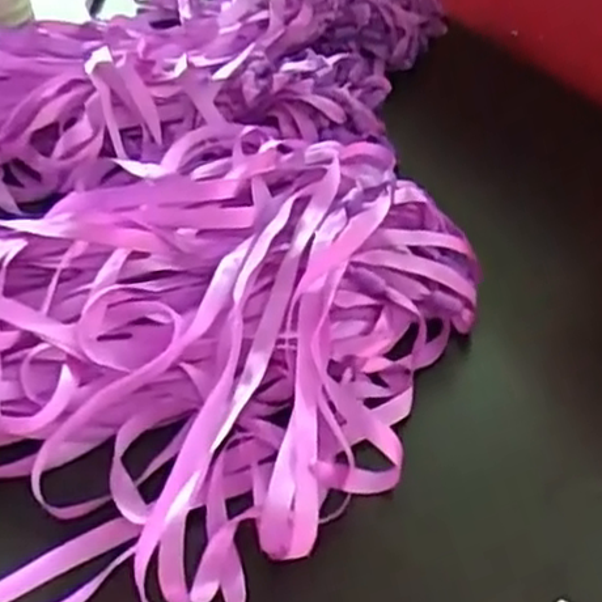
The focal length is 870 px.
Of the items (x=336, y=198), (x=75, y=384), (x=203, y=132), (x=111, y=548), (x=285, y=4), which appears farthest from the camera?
(x=285, y=4)

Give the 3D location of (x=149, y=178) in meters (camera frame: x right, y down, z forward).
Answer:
(-0.082, -0.067, 0.482)

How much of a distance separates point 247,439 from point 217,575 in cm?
5.8

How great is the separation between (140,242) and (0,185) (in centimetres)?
13.1

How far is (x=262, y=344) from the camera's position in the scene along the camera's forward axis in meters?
0.403

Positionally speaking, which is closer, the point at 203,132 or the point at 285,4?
the point at 203,132

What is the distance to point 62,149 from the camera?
512mm

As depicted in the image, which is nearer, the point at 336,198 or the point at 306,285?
the point at 306,285

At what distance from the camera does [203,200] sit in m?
0.456

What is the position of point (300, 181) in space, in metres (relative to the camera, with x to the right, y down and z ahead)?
(0.000, -0.065, 0.468)

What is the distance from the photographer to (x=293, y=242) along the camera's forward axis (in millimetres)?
432

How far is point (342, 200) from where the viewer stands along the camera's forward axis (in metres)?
0.447

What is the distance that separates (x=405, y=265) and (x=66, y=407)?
0.167 m

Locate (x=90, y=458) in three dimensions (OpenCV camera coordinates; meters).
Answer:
(-0.090, 0.067, 0.397)

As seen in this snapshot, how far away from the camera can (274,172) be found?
1.555 ft

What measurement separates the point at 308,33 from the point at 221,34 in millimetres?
63

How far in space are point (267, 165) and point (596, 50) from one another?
0.944ft

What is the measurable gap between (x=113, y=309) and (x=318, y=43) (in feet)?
0.863

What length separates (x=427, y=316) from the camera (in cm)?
42.9

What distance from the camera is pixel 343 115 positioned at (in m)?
0.528

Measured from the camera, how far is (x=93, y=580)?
35.7cm

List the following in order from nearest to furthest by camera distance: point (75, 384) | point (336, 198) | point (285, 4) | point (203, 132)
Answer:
point (75, 384)
point (336, 198)
point (203, 132)
point (285, 4)

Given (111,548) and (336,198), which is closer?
(111,548)
